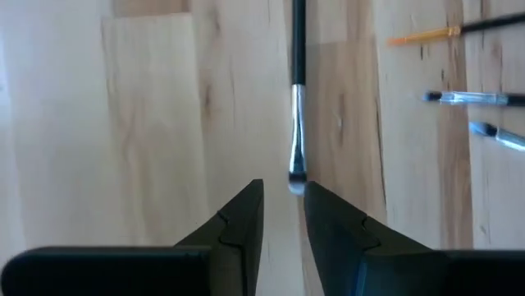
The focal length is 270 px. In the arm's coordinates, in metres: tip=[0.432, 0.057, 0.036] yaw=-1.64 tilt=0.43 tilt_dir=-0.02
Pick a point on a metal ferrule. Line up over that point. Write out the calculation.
Metal ferrule: pixel (298, 157)
Going straight down, the gripper lands at: (286, 192)
Offset right in the image ≈ 0.006 m
Offset up in the image ≈ 0.017 m
Image right, in the arm's axes = (cos(yaw), sin(yaw)) = (cos(-1.64), sin(-1.64)) = (-0.069, -0.998)
Image up, in the arm's axes = (-sin(yaw), cos(yaw)) = (0.998, -0.069)
Move = offset right × image right + offset up × image up = 0.006 × (-0.069, -0.998) + 0.017 × (0.998, -0.069) = (0.017, -0.007) m
New position = tip + move = (0.432, 0.057) + (0.017, -0.007) = (0.449, 0.050) m
Distance to move = √(0.017² + (-0.007)²) = 0.018 m
Lined up already (within 0.02 m)? 0.018 < 0.02, so yes
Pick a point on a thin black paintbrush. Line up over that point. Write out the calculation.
Thin black paintbrush: pixel (298, 178)
Going straight down, the gripper lands at: (286, 192)
Offset right in the image ≈ 0.006 m
Offset up in the image ≈ 0.007 m
Image right, in the arm's axes = (cos(yaw), sin(yaw)) = (cos(-1.64), sin(-1.64)) = (-0.069, -0.998)
Image up, in the arm's axes = (-sin(yaw), cos(yaw)) = (0.998, -0.069)
Move = offset right × image right + offset up × image up = 0.006 × (-0.069, -0.998) + 0.007 × (0.998, -0.069) = (0.007, -0.006) m
New position = tip + move = (0.432, 0.057) + (0.007, -0.006) = (0.439, 0.051) m
Distance to move = √(0.007² + (-0.006)²) = 0.009 m
Lined up already (within 0.02 m)? 0.009 < 0.02, so yes
